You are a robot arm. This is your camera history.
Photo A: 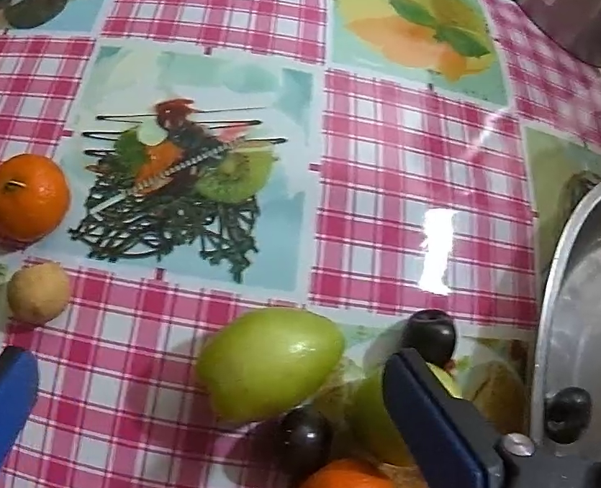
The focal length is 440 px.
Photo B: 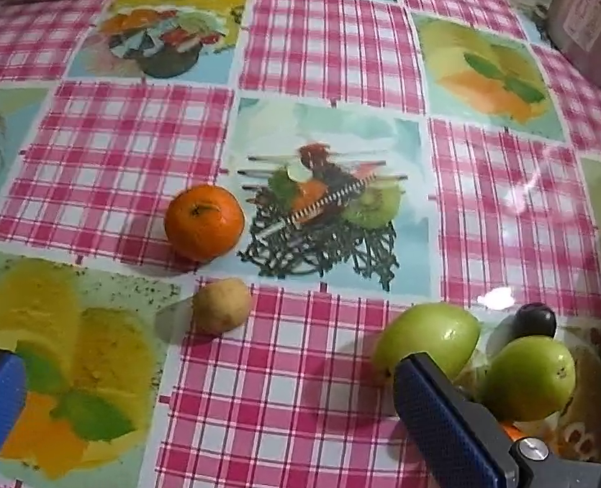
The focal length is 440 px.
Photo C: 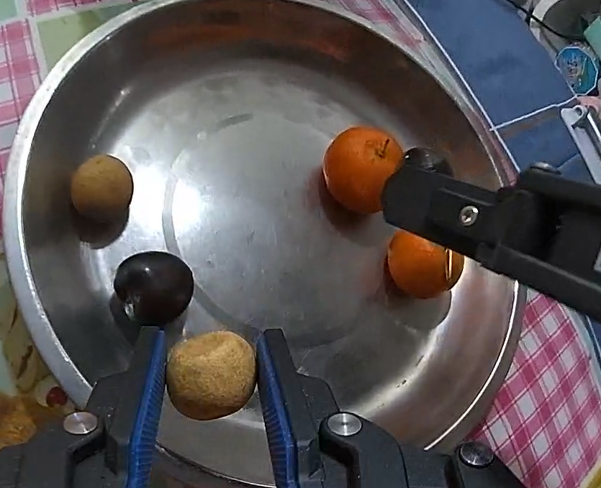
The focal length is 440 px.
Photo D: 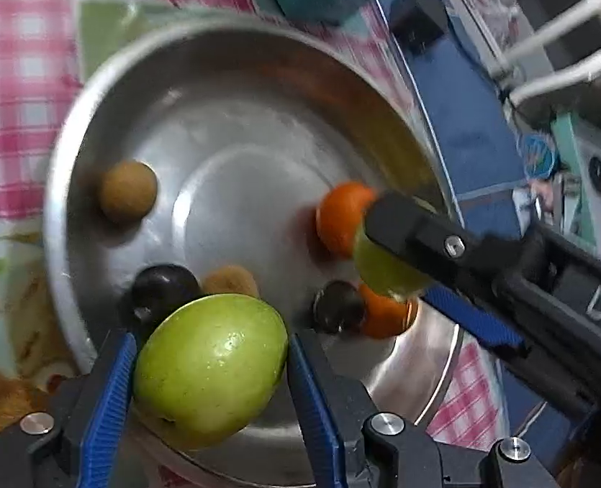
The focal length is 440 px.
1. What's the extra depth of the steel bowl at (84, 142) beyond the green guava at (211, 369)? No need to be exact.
0.04 m
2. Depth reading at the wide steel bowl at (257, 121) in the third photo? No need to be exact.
0.21 m
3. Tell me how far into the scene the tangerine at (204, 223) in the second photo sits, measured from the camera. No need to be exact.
0.19 m
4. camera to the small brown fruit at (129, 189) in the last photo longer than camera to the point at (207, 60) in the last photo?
no
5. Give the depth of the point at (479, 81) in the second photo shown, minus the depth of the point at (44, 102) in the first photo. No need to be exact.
0.11 m
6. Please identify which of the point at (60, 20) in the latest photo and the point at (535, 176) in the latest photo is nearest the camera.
the point at (60, 20) in the latest photo
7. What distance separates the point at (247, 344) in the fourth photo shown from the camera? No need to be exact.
0.11 m
